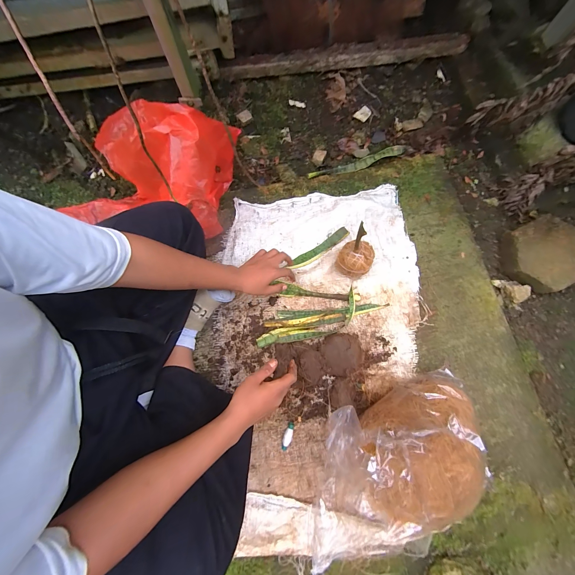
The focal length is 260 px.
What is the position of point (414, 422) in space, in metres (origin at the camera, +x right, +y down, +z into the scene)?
(0.249, 0.264, 0.501)

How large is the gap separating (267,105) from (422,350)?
34.36 inches

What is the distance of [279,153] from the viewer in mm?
794

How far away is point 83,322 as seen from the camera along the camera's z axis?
408 mm

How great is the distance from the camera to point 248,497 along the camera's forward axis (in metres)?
0.58

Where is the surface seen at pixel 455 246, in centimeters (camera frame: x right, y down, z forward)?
(47.2, -11.5, 72.1)

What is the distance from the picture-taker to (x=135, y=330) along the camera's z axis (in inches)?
17.42

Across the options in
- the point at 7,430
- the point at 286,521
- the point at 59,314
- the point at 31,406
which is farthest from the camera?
the point at 286,521

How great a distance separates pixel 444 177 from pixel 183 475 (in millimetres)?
949

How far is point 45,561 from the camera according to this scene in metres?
0.25

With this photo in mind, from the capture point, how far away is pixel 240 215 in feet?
2.35

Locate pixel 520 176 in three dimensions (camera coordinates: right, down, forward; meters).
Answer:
(0.689, -0.326, 0.756)

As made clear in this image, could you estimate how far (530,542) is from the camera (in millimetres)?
572

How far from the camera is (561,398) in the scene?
66.1 centimetres

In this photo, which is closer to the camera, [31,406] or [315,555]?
[31,406]

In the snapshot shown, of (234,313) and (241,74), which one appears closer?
(234,313)

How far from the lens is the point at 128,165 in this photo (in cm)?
62.1

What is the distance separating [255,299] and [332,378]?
27.9cm

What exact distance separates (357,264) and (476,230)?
1.486ft

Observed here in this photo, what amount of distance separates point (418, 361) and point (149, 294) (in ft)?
2.07

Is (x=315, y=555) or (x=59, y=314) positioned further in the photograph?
(x=315, y=555)

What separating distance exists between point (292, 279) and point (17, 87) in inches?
35.89

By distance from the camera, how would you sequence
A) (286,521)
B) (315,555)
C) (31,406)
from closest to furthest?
(31,406)
(315,555)
(286,521)
